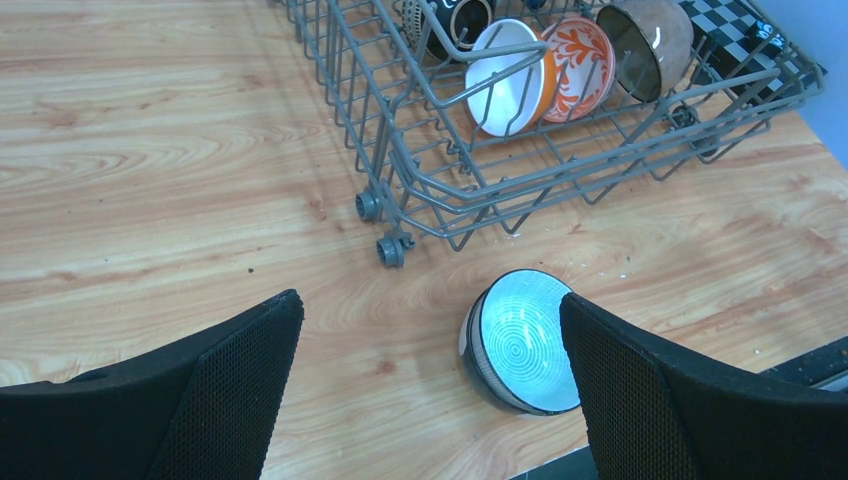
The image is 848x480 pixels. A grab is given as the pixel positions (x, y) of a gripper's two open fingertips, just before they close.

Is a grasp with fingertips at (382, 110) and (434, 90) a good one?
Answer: Yes

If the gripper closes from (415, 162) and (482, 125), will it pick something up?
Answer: No

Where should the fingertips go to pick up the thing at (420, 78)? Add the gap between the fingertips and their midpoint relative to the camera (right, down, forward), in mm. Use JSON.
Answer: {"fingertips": [[389, 54], [428, 132]], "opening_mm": 76, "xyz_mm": [-16, -107, 301]}

